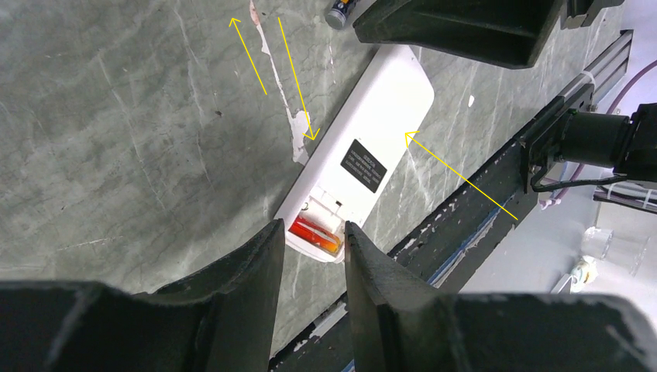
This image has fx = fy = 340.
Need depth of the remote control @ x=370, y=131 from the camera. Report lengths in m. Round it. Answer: 0.19 metres
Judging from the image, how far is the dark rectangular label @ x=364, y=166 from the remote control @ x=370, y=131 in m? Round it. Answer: 0.02 metres
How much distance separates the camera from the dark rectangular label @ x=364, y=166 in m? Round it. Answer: 0.19 metres
